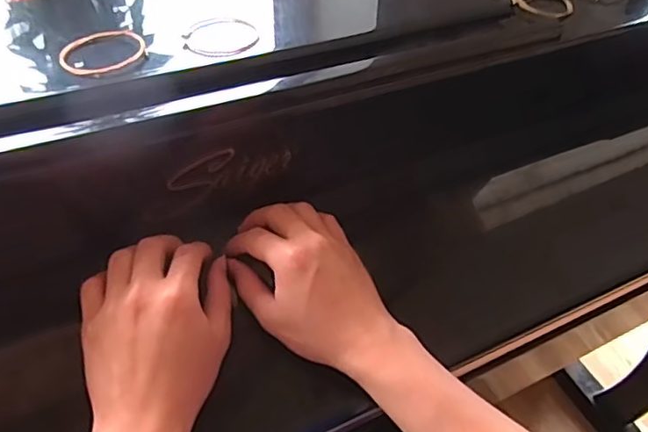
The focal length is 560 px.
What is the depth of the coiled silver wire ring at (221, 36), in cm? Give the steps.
Edges: (182, 38), (259, 38)
Physical size ≈ 6.4 cm
Apparent size = 259 - 182 = 77 px
Depth = focal length × physical size / apparent size = 560 × 6.4 / 77 = 46.5 cm
